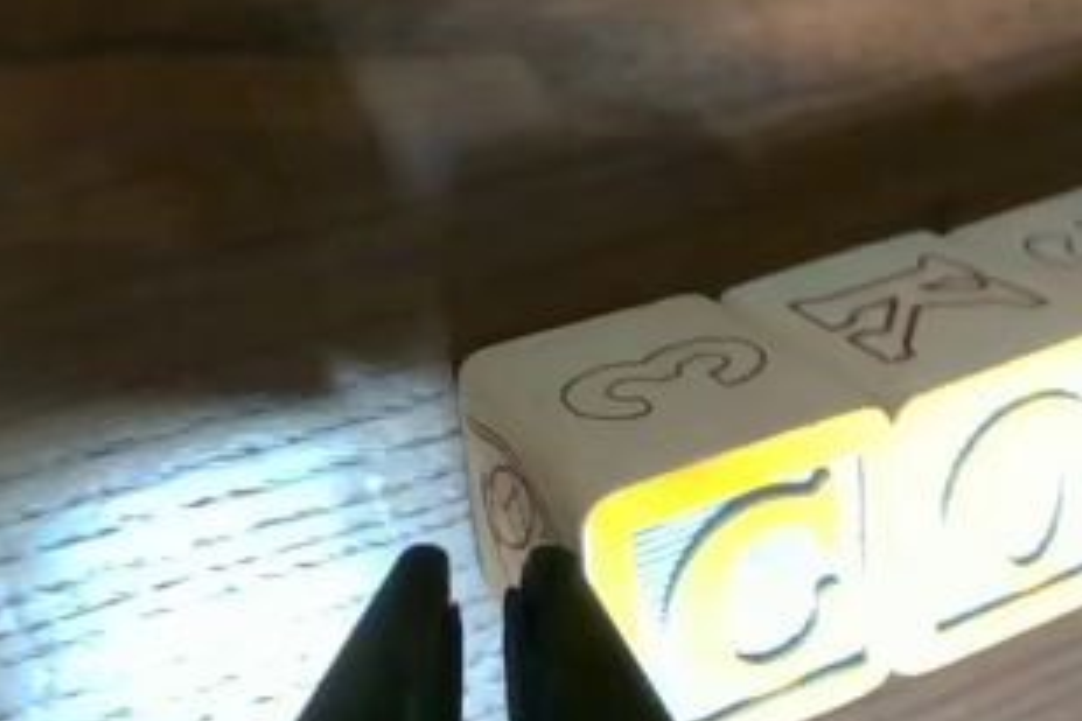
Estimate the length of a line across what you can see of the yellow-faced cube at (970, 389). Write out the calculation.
Real size ≈ 4.1 cm
Endpoints: (904, 238), (1067, 609)
Size in pixels = √((1067 − 904)² + (609 − 238)²) = 405 px
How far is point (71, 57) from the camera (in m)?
0.096
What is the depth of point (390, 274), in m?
0.111
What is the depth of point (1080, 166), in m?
0.138
